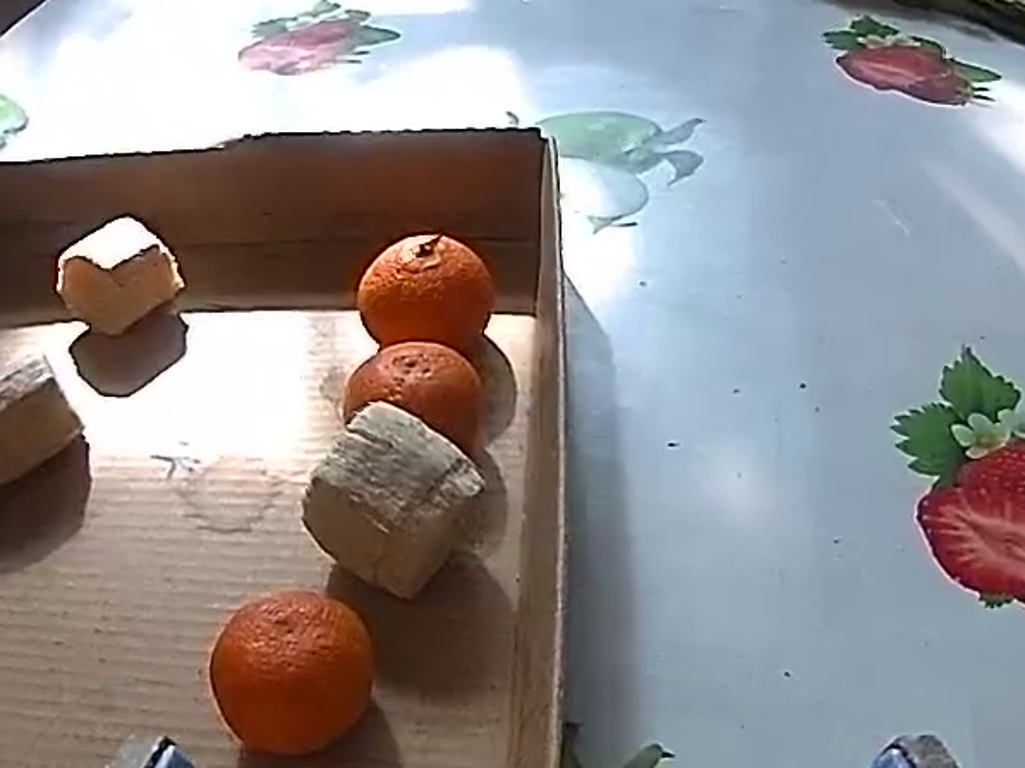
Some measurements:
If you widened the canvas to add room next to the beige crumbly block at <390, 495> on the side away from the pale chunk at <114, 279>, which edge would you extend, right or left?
Right.
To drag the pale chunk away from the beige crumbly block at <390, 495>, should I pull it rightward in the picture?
No.
